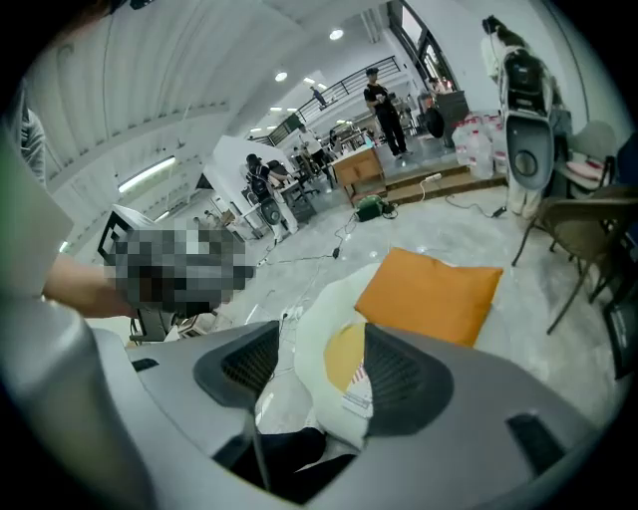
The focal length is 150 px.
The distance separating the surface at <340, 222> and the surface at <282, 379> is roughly 1.85 metres.
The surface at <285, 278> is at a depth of 1.66 metres.
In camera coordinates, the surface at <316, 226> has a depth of 2.41 metres.
